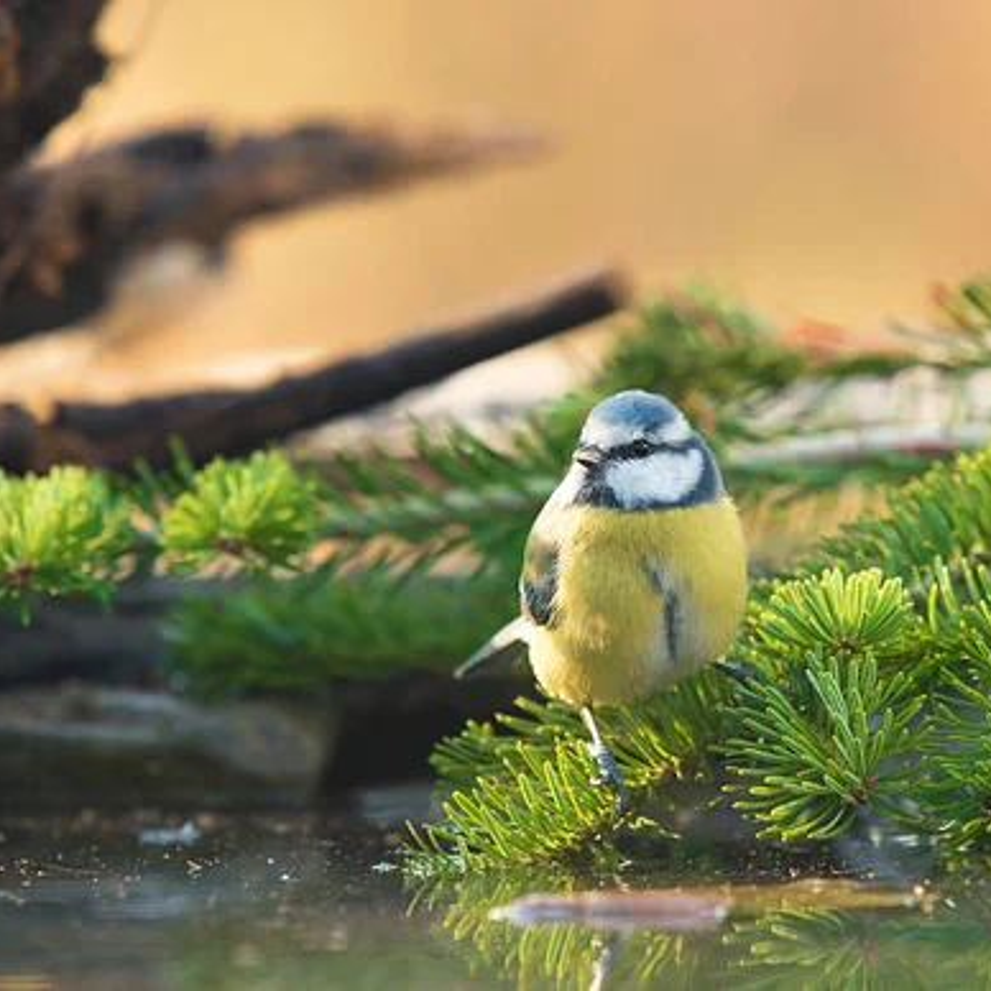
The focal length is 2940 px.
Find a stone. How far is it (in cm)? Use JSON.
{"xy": [88, 752], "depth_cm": 79.8}
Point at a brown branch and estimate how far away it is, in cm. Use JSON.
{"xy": [297, 392], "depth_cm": 86.1}
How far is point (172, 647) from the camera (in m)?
0.827
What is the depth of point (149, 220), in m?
0.998
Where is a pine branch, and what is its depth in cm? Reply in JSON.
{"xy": [335, 627], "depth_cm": 81.6}
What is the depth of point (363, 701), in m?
0.836
